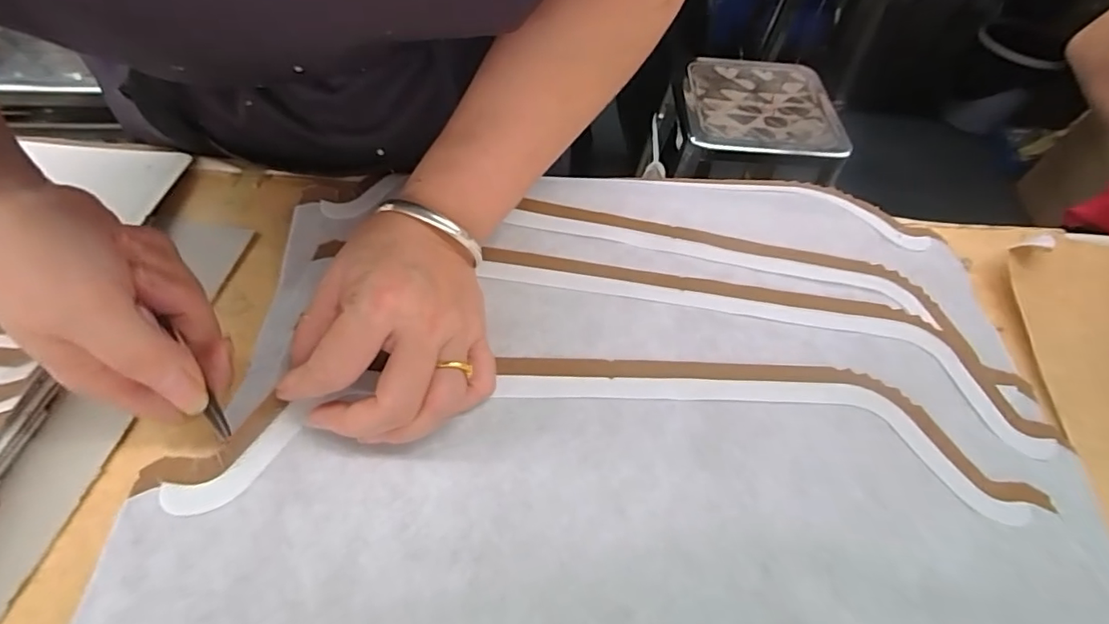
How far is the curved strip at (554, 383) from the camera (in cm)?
24.9
